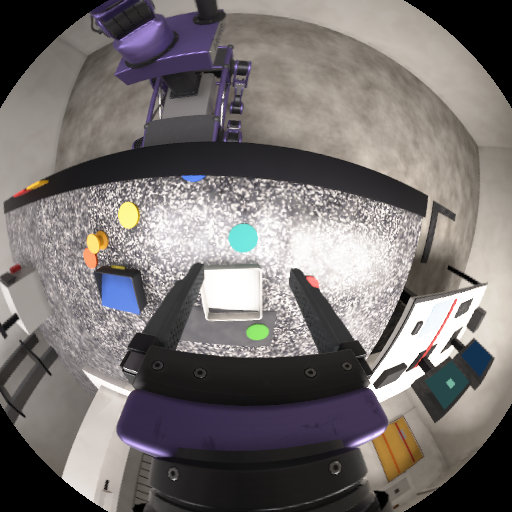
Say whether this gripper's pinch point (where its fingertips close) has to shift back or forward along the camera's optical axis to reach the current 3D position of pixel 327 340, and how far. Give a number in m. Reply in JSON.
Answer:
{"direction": "back", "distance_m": 0.086}

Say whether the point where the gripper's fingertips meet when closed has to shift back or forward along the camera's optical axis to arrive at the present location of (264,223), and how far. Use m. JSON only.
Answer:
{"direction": "forward", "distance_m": 0.237}

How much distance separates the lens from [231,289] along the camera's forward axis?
45.3cm

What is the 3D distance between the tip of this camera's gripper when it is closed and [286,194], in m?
0.279

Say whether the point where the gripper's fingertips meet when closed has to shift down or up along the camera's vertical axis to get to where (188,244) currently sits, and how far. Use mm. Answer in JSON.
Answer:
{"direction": "up", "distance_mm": 45}

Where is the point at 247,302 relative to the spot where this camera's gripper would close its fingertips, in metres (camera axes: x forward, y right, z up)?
(0.302, -0.015, -0.109)

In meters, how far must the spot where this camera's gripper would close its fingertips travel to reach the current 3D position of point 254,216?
0.254

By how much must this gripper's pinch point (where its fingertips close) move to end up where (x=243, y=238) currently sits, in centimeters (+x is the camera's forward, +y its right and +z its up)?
(23.6, -2.0, 5.7)

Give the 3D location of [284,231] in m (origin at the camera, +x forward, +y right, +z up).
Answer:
(0.414, 0.067, 0.058)

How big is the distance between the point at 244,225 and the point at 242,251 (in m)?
0.061

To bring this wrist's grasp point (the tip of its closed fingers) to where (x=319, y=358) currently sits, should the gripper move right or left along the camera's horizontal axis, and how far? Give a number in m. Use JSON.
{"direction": "right", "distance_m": 0.032}

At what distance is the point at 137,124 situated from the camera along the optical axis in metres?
0.887

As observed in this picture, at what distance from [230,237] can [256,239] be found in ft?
0.195

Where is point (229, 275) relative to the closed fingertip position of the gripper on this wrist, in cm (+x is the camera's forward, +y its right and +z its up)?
(27.2, -5.8, -3.2)

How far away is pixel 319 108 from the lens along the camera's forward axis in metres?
0.944

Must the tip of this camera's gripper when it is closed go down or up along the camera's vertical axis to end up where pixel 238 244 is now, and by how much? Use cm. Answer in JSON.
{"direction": "up", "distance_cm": 4.3}

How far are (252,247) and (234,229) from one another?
2.32 inches

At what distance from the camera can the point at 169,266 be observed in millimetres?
425

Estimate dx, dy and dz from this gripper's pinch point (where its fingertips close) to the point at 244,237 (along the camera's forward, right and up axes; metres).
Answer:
(0.236, -0.018, 0.059)

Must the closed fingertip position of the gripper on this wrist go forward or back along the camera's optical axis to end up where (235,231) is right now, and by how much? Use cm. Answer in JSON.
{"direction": "forward", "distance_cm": 23.0}
